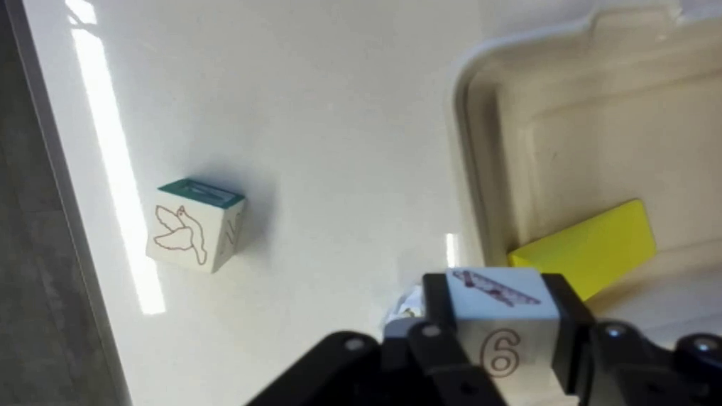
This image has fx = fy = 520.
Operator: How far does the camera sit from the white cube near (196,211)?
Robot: Approximately 215 millimeters
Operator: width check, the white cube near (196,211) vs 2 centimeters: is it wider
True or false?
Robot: True
